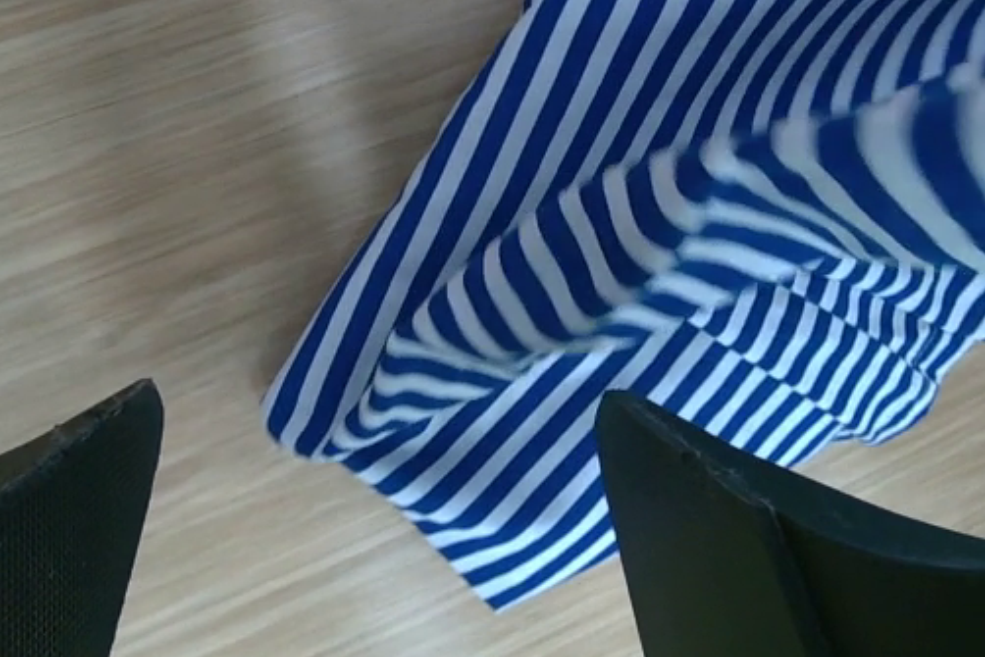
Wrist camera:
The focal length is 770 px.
[INFO] the striped cloth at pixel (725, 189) left/right of gripper: right
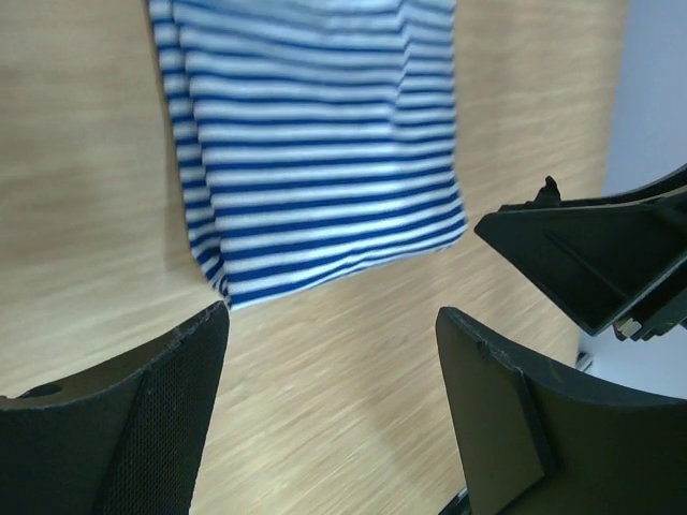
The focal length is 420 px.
[INFO] the striped cloth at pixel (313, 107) left/right of gripper: left
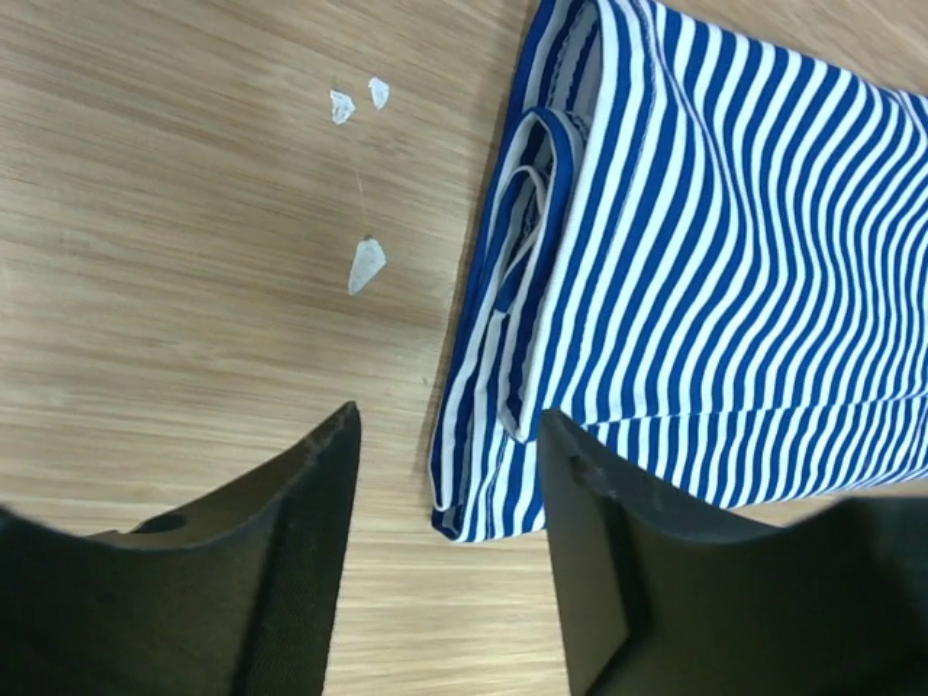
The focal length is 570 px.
[INFO] the striped cloth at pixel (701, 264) left/right of gripper: right
